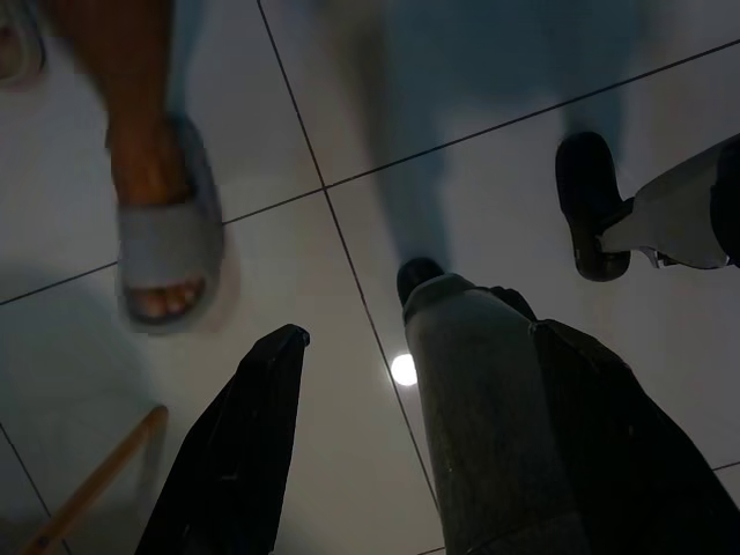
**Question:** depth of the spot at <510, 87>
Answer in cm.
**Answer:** The spot at <510, 87> sits about 56.8 centimetres away.

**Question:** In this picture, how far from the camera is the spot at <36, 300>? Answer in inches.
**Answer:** The camera is 24.2 inches from the spot at <36, 300>.

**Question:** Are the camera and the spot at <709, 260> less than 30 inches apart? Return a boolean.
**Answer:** True

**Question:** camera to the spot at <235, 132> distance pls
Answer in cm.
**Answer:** Close to 57.0 centimetres.

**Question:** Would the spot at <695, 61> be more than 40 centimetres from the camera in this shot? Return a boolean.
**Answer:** True

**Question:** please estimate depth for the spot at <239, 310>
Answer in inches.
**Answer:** The depth is 24.3 inches.

